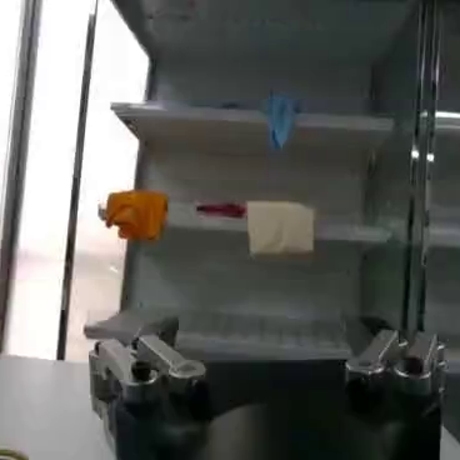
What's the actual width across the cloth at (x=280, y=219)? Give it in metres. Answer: Probably around 0.19 m.
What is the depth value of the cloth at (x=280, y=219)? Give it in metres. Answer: It's 1.23 m away.
